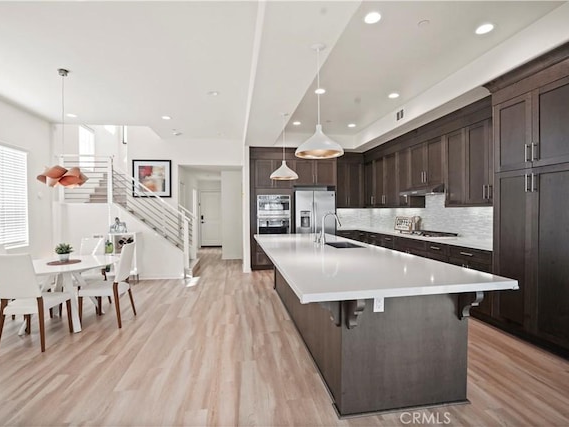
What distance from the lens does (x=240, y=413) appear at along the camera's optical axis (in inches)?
75.6

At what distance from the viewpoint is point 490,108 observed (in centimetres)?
353

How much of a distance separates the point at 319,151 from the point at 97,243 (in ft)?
11.1

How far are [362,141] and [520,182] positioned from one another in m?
3.62

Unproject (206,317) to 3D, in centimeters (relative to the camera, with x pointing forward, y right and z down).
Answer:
(370, -93, 124)

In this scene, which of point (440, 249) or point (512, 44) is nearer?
point (512, 44)

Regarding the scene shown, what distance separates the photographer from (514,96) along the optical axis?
9.66ft

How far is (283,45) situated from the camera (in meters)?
2.41

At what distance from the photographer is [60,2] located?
2.25 metres

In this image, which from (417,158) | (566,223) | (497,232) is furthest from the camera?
(417,158)

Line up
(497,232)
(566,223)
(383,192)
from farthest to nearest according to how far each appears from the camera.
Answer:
(383,192)
(497,232)
(566,223)

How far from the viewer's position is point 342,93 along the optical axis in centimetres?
423

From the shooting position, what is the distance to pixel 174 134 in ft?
20.7

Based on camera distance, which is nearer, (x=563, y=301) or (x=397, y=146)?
(x=563, y=301)

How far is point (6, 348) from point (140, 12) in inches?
124

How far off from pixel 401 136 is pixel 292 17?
3.96m

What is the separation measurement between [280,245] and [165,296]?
2.24 meters

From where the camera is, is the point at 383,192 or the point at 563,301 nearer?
the point at 563,301

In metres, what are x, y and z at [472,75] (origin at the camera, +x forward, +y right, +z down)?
(3.32, 1.98, -1.46)

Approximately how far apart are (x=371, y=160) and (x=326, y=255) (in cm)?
441

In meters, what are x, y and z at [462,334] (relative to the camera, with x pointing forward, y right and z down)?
(2.02, 1.14, 0.78)

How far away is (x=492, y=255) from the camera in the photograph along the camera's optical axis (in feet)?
10.6

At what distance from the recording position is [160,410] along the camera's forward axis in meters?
1.95
